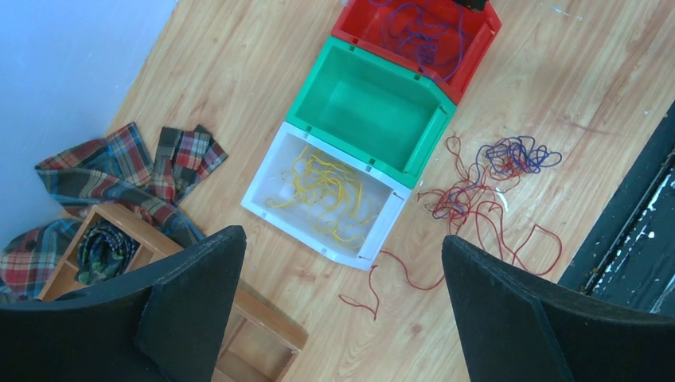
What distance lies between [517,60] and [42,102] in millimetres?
650

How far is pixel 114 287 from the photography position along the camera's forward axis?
0.081 metres

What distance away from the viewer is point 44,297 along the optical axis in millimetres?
470

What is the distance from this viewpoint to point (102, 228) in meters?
0.460

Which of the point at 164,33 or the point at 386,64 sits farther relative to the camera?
the point at 164,33

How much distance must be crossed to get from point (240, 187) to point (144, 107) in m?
0.221

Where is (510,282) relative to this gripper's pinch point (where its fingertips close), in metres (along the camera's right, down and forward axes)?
(0.045, 0.005, -0.059)

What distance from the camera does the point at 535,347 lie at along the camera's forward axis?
0.076 meters

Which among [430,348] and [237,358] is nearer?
[430,348]

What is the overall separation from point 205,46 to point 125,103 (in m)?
0.169

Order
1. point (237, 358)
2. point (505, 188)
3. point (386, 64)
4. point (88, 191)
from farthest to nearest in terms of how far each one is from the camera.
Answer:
1. point (88, 191)
2. point (237, 358)
3. point (505, 188)
4. point (386, 64)

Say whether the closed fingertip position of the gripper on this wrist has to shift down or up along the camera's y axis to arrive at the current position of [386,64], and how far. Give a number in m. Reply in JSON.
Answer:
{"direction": "up", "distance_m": 0.174}

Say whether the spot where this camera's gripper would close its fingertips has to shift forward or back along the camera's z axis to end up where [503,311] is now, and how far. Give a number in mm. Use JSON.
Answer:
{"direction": "back", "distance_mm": 58}

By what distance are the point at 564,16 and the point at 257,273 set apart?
0.553 meters

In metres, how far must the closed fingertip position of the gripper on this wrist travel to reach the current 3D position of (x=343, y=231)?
0.333

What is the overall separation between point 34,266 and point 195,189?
248mm

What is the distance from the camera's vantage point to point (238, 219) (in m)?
0.520

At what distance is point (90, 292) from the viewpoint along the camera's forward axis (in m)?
0.077

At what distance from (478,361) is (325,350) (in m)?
0.419

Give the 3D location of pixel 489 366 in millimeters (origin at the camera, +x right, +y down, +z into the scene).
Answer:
(42, 50, 99)

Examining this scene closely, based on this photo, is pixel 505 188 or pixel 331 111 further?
pixel 331 111

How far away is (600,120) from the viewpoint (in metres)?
0.435

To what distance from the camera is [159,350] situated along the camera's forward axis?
84mm

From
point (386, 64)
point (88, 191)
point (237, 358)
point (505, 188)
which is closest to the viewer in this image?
point (386, 64)

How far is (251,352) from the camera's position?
1.622 feet

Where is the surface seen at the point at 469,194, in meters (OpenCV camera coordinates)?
(0.169, 0.000, 0.461)

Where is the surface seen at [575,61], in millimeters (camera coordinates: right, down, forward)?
(304, -174, 444)
